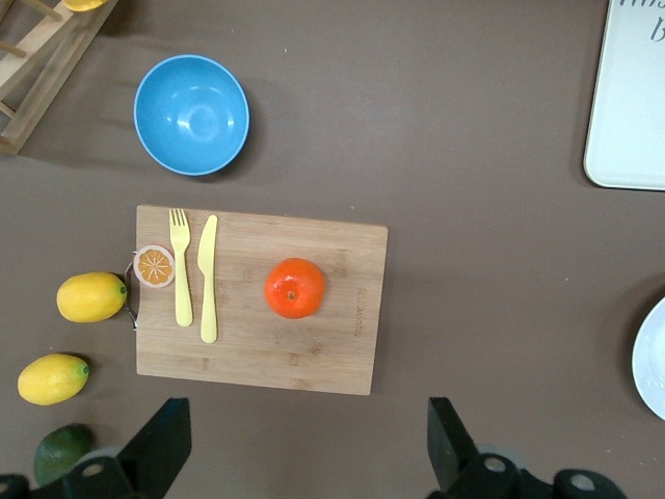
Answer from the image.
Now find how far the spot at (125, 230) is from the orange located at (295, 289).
10.0 inches
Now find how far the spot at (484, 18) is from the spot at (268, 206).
14.1 inches
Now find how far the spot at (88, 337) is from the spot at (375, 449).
17.2 inches
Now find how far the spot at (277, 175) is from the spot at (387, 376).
12.4 inches
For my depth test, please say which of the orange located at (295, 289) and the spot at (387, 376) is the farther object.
The spot at (387, 376)
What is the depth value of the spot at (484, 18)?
19.4 inches
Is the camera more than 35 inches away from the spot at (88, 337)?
No
